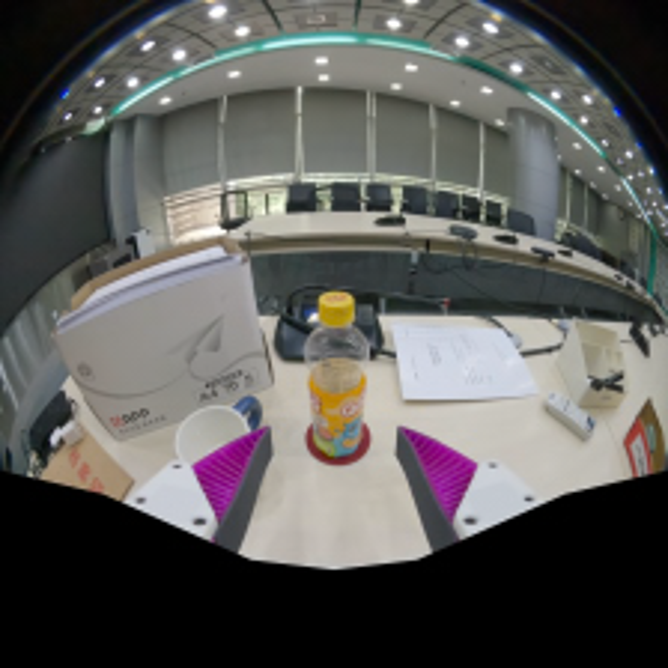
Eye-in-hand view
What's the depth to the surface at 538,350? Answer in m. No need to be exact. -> ~0.5 metres
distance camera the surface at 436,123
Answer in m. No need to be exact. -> ~3.8 metres
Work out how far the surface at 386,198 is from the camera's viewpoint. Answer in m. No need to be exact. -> ~4.3 metres
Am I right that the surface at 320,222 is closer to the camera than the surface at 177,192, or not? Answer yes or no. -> Yes
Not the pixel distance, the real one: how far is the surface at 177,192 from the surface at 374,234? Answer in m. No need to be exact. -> ~4.4 metres
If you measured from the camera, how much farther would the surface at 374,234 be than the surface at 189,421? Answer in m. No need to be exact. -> ~1.2 metres
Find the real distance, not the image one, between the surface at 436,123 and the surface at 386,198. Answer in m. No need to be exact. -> ~2.4 metres
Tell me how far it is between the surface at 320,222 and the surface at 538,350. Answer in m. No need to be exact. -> ~1.6 metres
